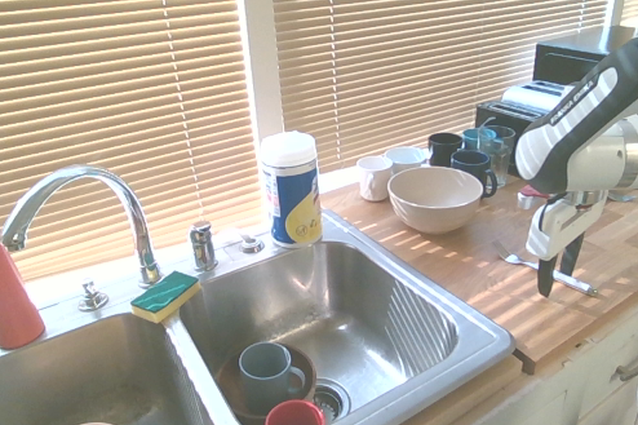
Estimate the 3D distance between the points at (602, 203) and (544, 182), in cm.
28.2
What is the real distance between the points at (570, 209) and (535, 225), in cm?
6.1
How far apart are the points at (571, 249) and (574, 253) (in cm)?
0.7
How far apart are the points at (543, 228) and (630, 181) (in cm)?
13.9
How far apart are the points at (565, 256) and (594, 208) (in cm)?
10.0
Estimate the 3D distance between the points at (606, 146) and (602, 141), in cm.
0.8
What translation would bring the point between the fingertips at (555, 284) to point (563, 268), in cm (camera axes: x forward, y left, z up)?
2.4, -2.5, 2.4
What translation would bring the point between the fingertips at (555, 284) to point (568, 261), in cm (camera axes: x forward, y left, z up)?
1.3, -2.8, 3.7
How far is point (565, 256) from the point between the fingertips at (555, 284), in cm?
5.3
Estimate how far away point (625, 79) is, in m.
0.507
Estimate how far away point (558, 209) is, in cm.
74.7
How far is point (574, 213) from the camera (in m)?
0.785
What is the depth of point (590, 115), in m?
0.553
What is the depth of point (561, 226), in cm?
76.2
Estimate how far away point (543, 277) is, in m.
0.816
